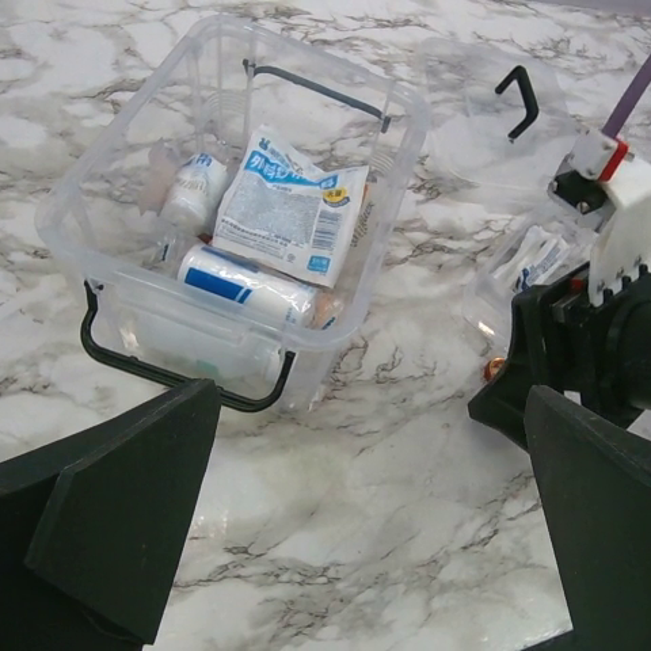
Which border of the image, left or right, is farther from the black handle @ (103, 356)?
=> right
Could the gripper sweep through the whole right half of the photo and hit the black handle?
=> no
